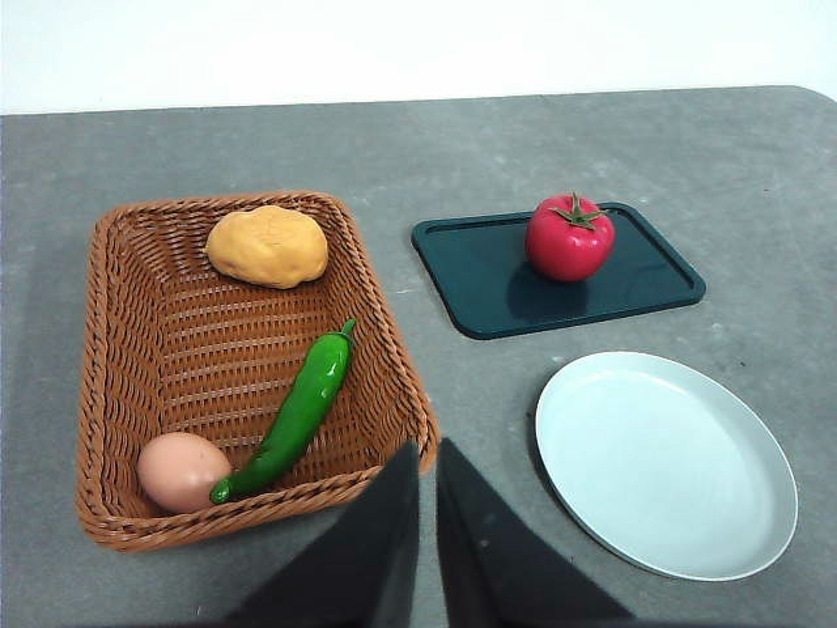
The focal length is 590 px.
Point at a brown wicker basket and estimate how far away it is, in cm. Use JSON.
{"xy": [115, 380], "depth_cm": 37.3}
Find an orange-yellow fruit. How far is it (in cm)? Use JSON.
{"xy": [268, 244], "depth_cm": 46.0}
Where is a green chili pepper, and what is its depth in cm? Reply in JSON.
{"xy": [298, 412], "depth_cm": 38.5}
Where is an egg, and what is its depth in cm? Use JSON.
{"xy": [181, 472], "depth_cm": 33.7}
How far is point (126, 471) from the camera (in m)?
0.34
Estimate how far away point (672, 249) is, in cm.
63.3
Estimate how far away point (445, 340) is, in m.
0.50
